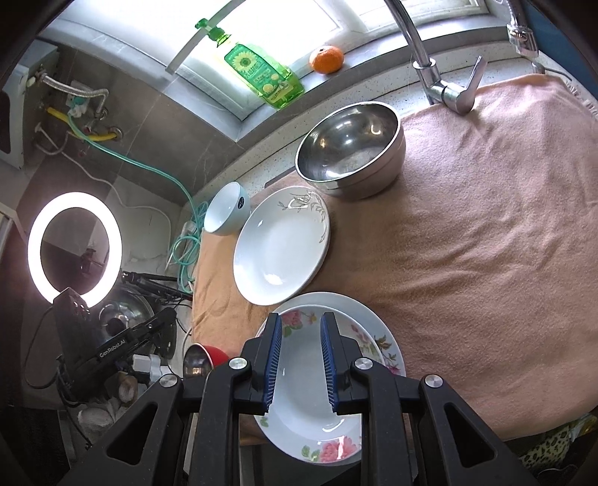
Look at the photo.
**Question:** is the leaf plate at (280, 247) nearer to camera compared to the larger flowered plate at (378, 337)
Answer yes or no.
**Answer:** no

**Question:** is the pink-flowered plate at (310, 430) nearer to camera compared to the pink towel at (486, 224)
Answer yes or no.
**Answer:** no

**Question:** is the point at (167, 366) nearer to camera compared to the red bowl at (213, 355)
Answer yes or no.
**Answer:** no

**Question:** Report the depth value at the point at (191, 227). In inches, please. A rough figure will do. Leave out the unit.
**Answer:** 24

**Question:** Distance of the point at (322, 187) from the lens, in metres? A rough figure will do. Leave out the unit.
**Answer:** 0.25

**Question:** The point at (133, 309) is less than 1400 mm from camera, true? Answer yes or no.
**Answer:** yes

